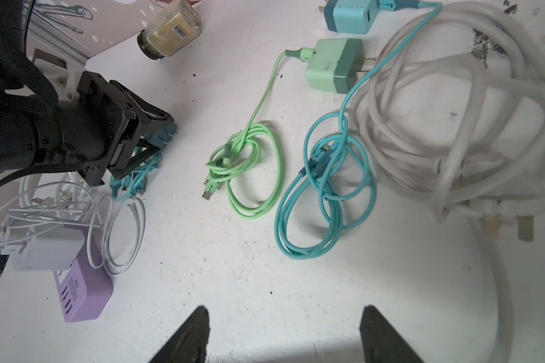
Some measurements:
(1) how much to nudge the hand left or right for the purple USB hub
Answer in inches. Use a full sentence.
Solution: The sideways correction needed to align the end effector with the purple USB hub is 9.7 inches to the left.
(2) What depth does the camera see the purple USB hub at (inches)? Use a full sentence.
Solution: The purple USB hub lies at roughly 11.1 inches from the camera.
